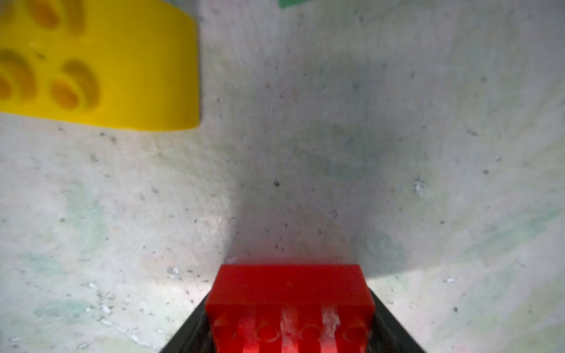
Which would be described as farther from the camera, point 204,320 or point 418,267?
point 418,267

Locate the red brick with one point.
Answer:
[289, 287]

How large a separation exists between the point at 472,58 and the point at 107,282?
0.602 feet

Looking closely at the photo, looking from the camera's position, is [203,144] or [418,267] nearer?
[203,144]

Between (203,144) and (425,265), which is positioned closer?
(203,144)

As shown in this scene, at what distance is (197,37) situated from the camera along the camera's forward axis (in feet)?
0.210

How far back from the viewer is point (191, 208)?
8.8 centimetres

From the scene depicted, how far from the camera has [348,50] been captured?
6.6 cm

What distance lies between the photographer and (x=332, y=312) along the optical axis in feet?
0.231

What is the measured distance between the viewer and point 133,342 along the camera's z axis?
0.401 ft

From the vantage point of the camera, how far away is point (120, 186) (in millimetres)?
84

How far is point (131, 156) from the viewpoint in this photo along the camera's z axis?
80mm

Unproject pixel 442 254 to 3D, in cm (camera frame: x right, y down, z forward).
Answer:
(7.7, 3.3, 9.7)

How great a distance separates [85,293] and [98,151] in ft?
0.264

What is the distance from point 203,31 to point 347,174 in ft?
0.229

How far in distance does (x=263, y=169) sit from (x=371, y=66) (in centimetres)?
5.2

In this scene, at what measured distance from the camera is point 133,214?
89 millimetres

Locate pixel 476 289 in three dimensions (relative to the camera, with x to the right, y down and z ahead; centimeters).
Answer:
(10.2, 5.3, 10.6)
